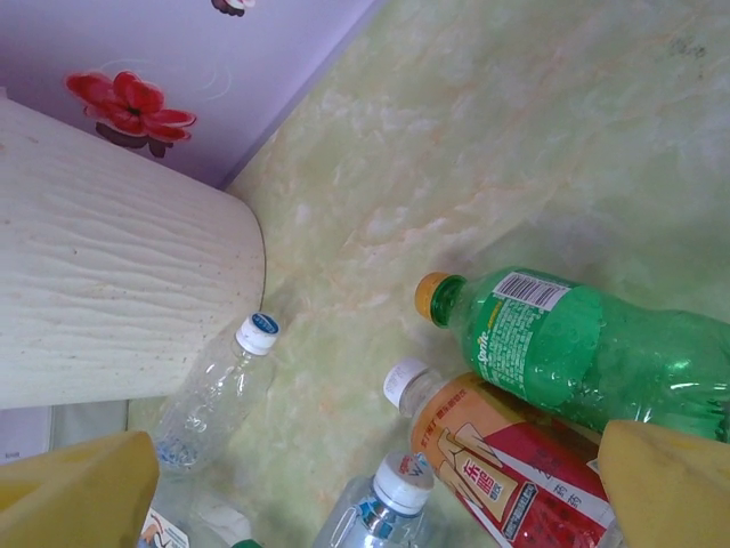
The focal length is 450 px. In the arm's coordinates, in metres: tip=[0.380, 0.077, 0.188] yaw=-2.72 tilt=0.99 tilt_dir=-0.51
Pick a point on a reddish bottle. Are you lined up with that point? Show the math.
Reddish bottle: pixel (502, 462)
Where the gripper would land if lowered vertically: (581, 427)
Gap right in the picture ≈ -0.030 m
Gap up in the picture ≈ -0.014 m
Picture right, in the arm's axes = (cos(yaw), sin(yaw)) = (cos(-2.72), sin(-2.72)) = (-0.912, -0.409)
Picture up, in the arm's axes = (-sin(yaw), cos(yaw)) = (0.409, -0.912)
Move = gap right × picture right + gap up × picture up = -0.030 × (-0.912, -0.409) + (-0.014) × (0.409, -0.912) = (0.022, 0.025) m
Goal = tip + move = (0.380, 0.077) + (0.022, 0.025) = (0.402, 0.102) m
Distance to move = √(0.022² + 0.025²) = 0.033 m
Lined up (within 0.02 m)? 0.033 ≥ 0.02, so no
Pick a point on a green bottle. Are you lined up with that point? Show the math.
Green bottle: pixel (582, 348)
Where the gripper would land if lowered vertically: (581, 427)
Gap right in the picture ≈ 0.008 m
Gap up in the picture ≈ 0.030 m
Picture right, in the arm's axes = (cos(yaw), sin(yaw)) = (cos(-2.72), sin(-2.72)) = (-0.912, -0.409)
Picture up, in the arm's axes = (-sin(yaw), cos(yaw)) = (0.409, -0.912)
Move = gap right × picture right + gap up × picture up = 0.008 × (-0.912, -0.409) + 0.030 × (0.409, -0.912) = (0.005, -0.031) m
Goal = tip + move = (0.380, 0.077) + (0.005, -0.031) = (0.385, 0.046) m
Distance to move = √(0.005² + (-0.031)²) = 0.031 m
Lined up (within 0.02 m)? 0.031 ≥ 0.02, so no
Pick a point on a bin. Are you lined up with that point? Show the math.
Bin: pixel (115, 297)
Where the gripper would land if lowered vertically: (581, 427)
Gap right in the picture ≈ -0.282 m
Gap up in the picture ≈ 0.092 m
Picture right, in the arm's axes = (cos(yaw), sin(yaw)) = (cos(-2.72), sin(-2.72)) = (-0.912, -0.409)
Picture up, in the arm's axes = (-sin(yaw), cos(yaw)) = (0.409, -0.912)
Move = gap right × picture right + gap up × picture up = -0.282 × (-0.912, -0.409) + 0.092 × (0.409, -0.912) = (0.295, 0.031) m
Goal = tip + move = (0.380, 0.077) + (0.295, 0.031) = (0.675, 0.108) m
Distance to move = √(0.295² + 0.031²) = 0.297 m
Lined up (within 0.02 m)? 0.297 ≥ 0.02, so no
